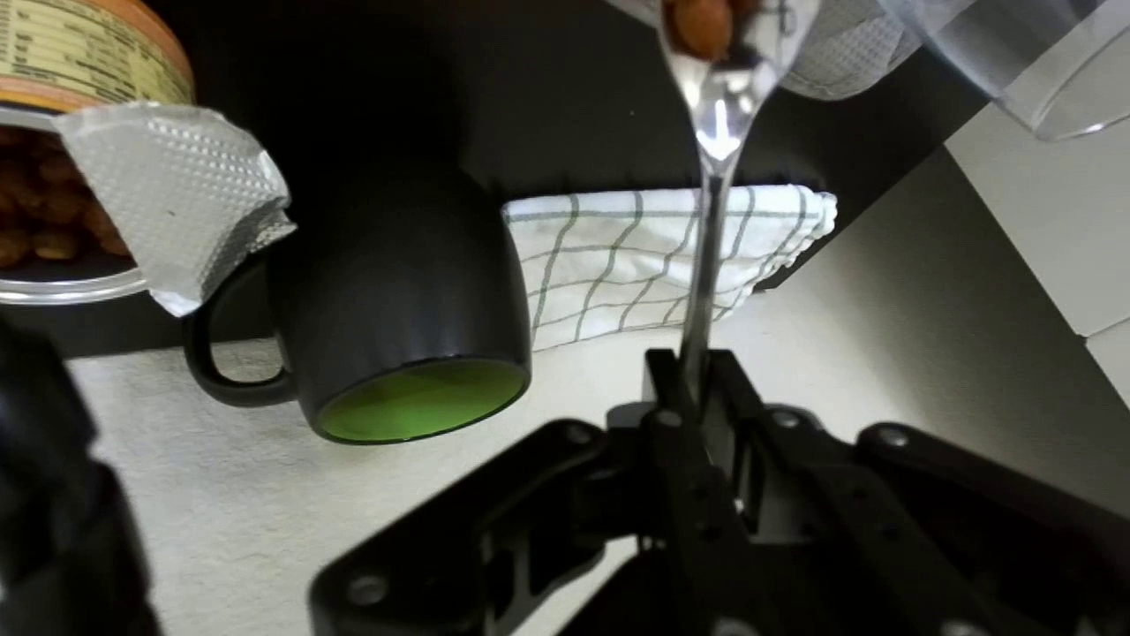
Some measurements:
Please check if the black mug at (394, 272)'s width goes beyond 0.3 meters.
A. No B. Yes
A.
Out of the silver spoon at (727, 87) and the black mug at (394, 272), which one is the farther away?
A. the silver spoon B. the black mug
B.
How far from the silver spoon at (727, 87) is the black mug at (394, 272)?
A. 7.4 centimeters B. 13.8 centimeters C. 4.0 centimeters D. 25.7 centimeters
B.
